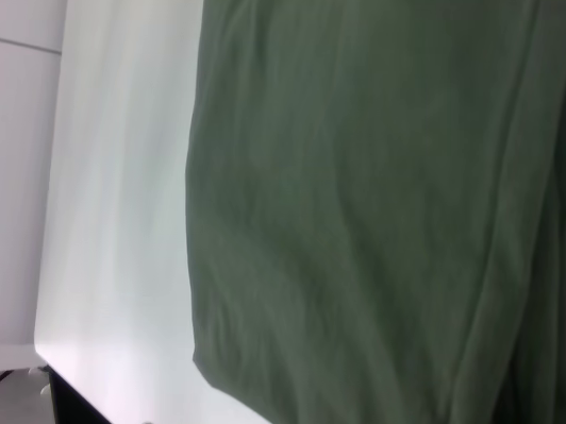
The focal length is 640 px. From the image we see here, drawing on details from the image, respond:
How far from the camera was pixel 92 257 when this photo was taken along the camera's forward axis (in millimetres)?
655

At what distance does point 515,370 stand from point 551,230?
0.146 ft

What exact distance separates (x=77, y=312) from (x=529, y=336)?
56.7 cm

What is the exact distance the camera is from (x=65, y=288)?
2.411 feet

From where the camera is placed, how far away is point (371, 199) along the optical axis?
0.787 feet

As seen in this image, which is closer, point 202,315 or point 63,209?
point 202,315

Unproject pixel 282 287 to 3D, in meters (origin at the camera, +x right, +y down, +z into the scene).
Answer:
(0.000, 0.033, 0.282)

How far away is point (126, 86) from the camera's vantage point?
24.19 inches

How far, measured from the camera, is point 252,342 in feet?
1.02

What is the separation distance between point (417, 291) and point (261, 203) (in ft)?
0.34

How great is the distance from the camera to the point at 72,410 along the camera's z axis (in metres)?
0.77

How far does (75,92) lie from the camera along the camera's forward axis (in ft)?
2.61

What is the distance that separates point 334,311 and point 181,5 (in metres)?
0.34

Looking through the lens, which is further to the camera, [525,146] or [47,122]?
[47,122]

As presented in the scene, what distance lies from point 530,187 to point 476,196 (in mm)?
17

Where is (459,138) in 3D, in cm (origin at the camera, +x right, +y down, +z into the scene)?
(5.8, -2.4, 21.5)

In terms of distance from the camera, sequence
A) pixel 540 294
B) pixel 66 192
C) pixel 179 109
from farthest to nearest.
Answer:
pixel 66 192 → pixel 179 109 → pixel 540 294

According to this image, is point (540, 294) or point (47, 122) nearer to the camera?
point (540, 294)

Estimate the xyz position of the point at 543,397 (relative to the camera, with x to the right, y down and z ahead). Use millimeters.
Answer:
(78, 56, 196)

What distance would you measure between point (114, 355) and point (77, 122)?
330 millimetres

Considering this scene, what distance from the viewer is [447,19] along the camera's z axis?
23.3cm

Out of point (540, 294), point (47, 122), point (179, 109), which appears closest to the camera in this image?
point (540, 294)

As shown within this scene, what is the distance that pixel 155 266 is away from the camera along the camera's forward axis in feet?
1.64
